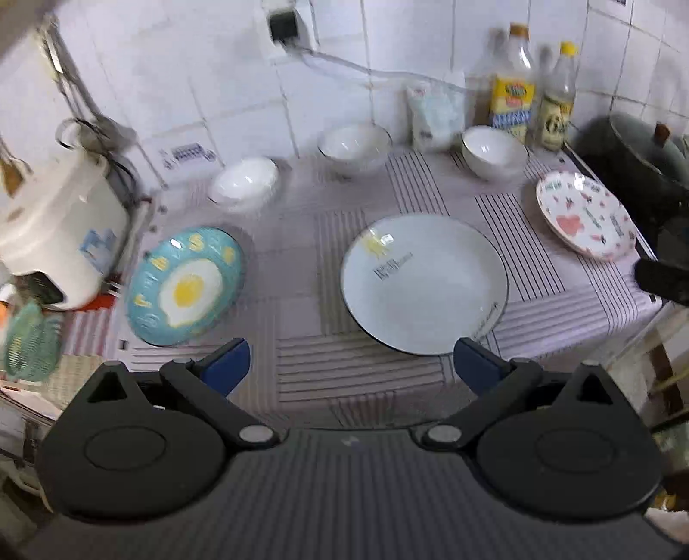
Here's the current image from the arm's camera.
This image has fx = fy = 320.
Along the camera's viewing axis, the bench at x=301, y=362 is 36.6 cm out.
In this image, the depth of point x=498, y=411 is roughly 6.7 cm.
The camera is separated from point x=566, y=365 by 37.5 cm.
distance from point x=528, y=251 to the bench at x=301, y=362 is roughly 35.1 cm
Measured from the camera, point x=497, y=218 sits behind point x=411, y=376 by 11.8 cm.
